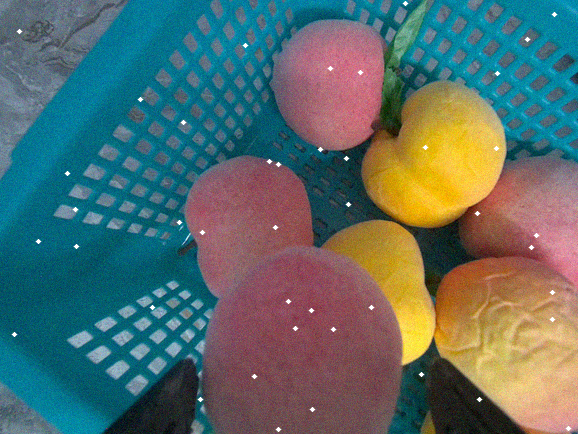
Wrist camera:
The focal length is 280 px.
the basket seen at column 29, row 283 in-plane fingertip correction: Left 12.5 cm, up 0.9 cm.
